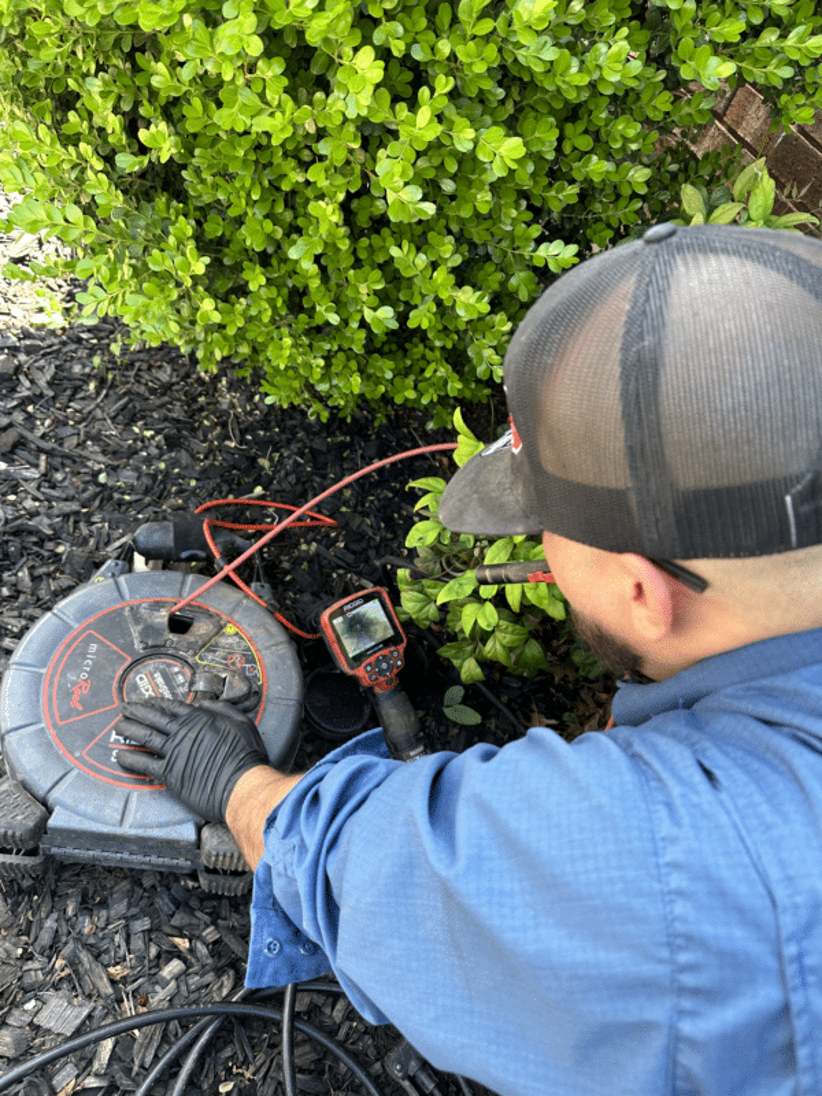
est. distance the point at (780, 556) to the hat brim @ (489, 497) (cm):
25.2
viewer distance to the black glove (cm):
94.3
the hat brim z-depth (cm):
79.0
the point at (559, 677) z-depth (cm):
125.6
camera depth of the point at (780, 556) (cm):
60.9
